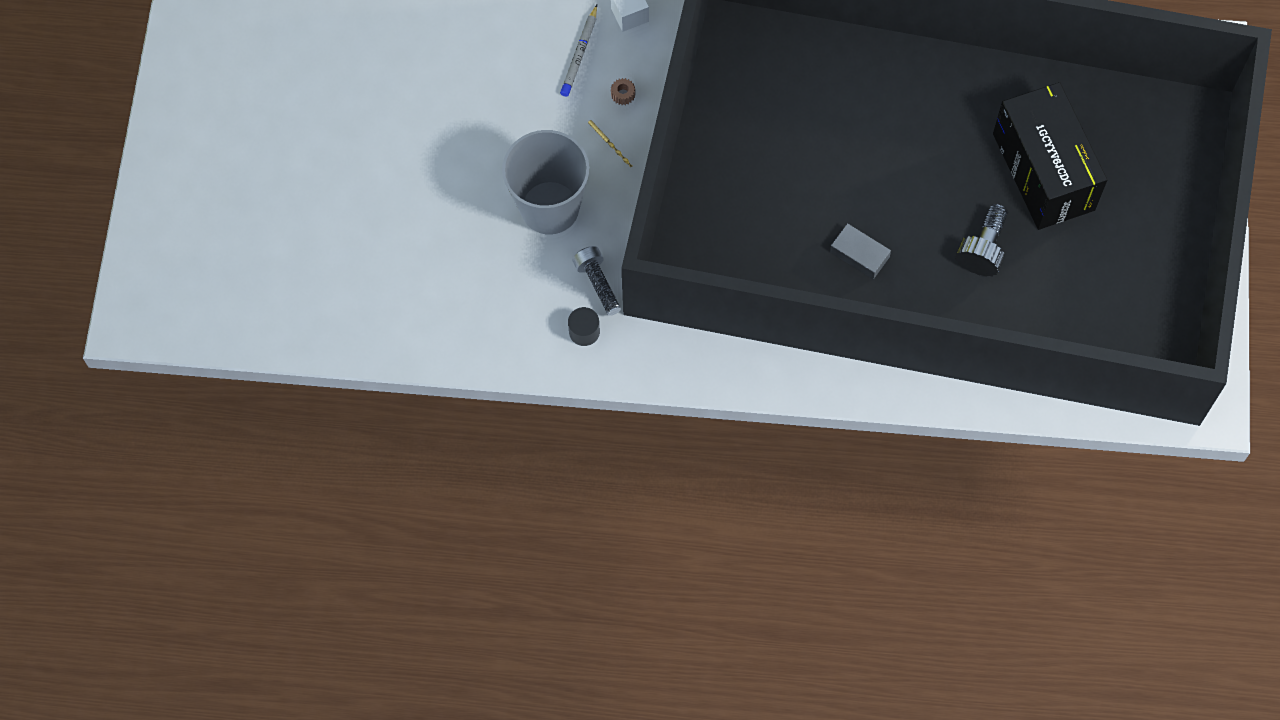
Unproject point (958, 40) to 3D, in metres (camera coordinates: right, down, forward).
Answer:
(0.346, -0.347, 2.504)

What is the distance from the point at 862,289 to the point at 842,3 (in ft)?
1.055

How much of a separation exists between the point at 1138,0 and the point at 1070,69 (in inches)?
40.67

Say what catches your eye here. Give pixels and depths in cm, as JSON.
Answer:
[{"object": "cap", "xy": [584, 326], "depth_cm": 236.3}, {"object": "pen", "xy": [579, 53], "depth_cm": 250.1}]

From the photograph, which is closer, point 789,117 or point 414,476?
point 789,117

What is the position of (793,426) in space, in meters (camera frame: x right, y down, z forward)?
(0.214, 0.093, 3.218)

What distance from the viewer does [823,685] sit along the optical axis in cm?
308.2

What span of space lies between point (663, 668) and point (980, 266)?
3.046ft

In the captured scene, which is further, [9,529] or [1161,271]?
[9,529]

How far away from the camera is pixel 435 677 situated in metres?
3.091

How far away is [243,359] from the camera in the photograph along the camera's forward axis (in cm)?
238.4

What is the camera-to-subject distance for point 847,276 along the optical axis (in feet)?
7.900

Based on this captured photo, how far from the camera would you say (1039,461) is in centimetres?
319.5

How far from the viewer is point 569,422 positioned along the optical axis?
10.576 ft

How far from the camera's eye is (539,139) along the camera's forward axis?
238.2 cm

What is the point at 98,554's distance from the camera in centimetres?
316.0

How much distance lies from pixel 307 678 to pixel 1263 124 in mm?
1592
